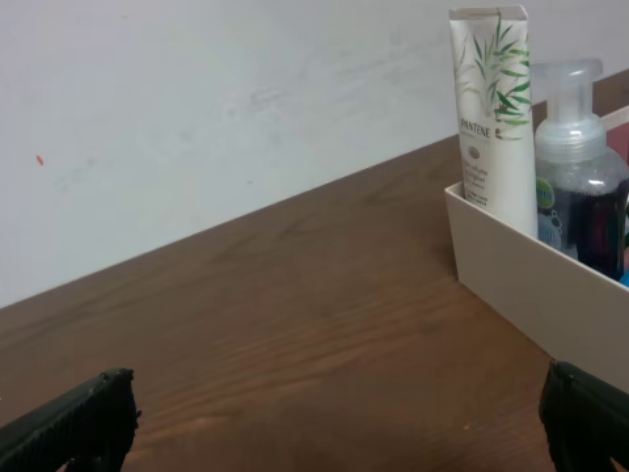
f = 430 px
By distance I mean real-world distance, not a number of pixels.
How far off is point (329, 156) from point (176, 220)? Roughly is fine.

24 cm

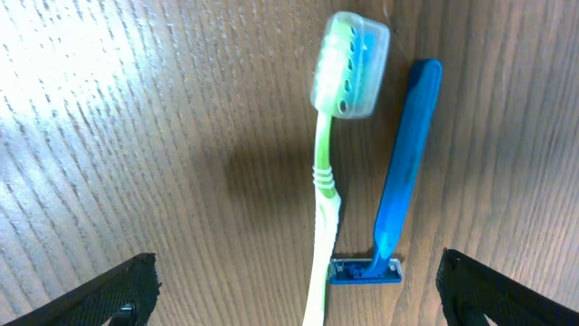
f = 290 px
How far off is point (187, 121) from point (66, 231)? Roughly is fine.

7 cm

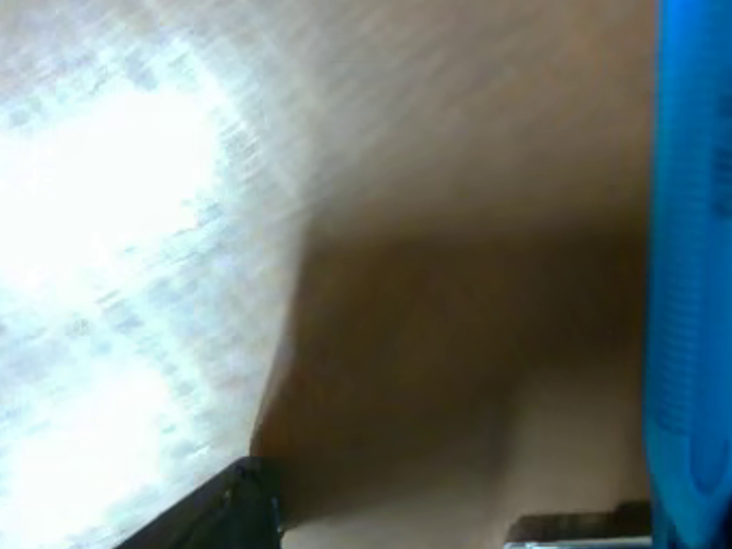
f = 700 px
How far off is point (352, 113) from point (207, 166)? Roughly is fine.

2 cm

